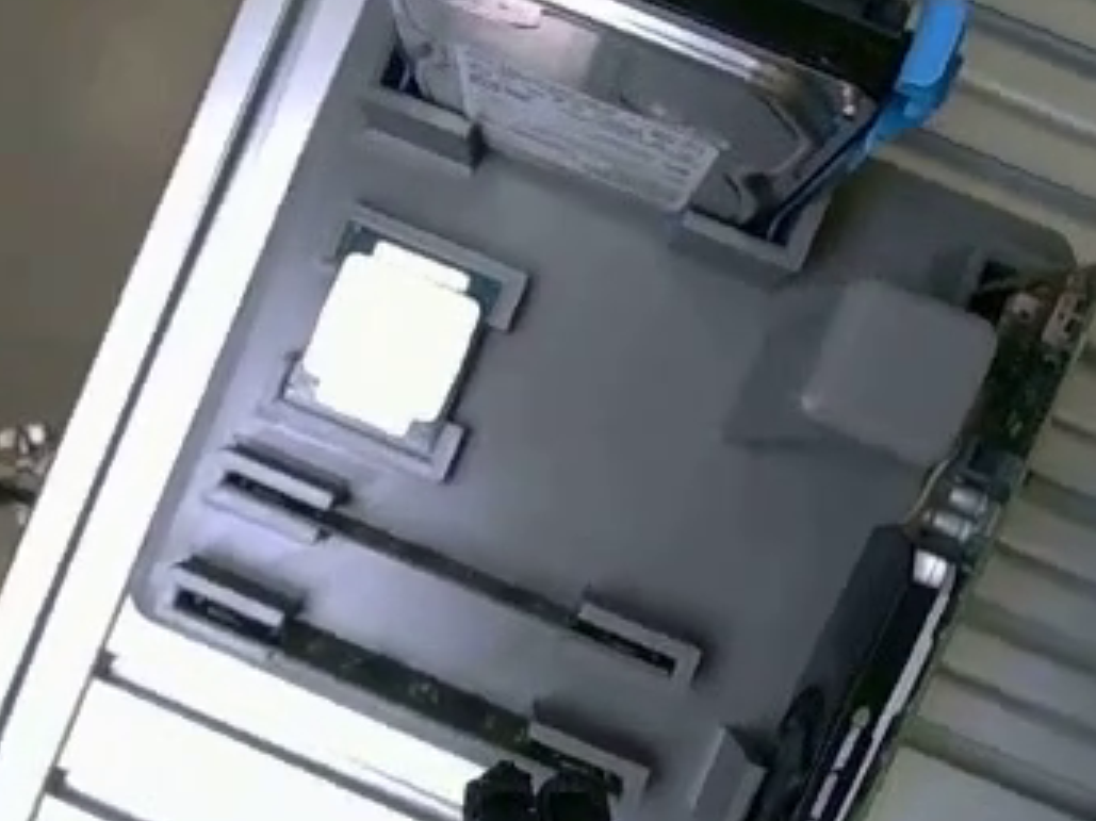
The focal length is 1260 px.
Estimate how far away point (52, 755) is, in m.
0.38
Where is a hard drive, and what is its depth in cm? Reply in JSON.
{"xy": [615, 78], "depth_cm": 24.7}
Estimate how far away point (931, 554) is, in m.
0.29
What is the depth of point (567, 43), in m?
0.24
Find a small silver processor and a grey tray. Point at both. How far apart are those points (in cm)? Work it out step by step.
Small silver processor: at (381, 343), depth ≈ 35.5 cm
Grey tray: at (758, 496), depth ≈ 36.0 cm
Offset across the image ≈ 11.6 cm
Depth offset = 36.0 - 35.5 = 0.5 cm
Total distance = √(offset across the image² + depth offset²) = √(11.6² + 0.5²) = 11.6 cm
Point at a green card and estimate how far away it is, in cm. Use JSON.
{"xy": [982, 464], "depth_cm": 29.3}
